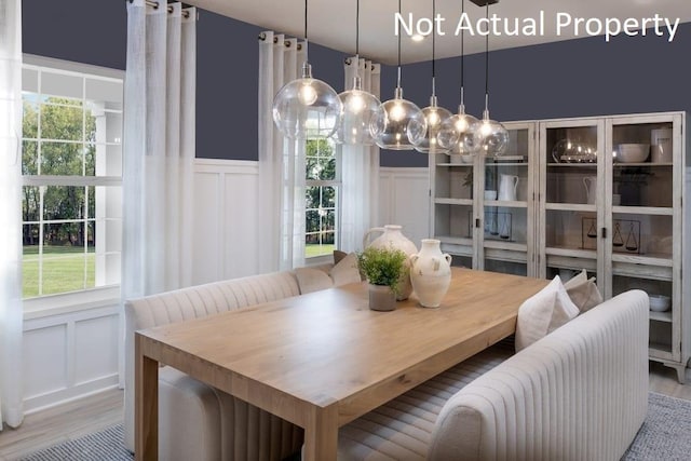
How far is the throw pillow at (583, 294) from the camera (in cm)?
296.5
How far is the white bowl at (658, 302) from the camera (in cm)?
387.3
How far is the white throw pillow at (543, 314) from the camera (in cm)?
261.3
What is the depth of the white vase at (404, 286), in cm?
281.6
